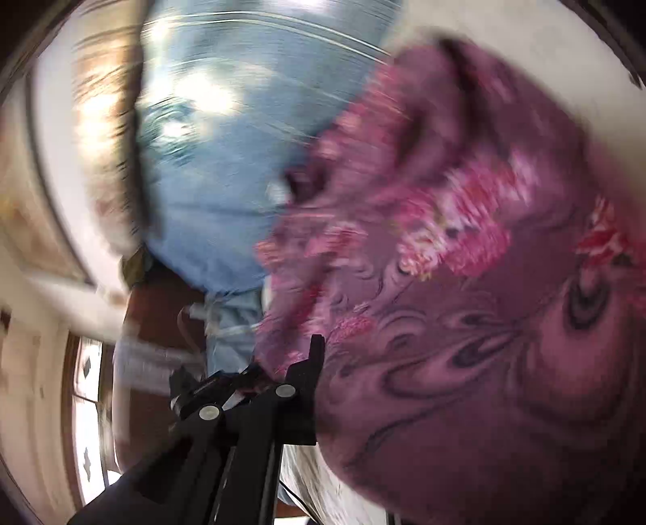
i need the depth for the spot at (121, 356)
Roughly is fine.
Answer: 22 inches.
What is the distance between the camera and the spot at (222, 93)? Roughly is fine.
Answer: 10 inches.
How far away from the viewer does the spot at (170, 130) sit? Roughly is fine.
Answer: 13 inches.
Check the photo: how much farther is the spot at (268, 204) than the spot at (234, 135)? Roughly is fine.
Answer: 4 inches.
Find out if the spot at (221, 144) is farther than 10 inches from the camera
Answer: Yes.
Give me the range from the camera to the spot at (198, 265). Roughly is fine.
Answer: 24 inches.
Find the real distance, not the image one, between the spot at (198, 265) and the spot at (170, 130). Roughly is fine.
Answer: 15 inches.
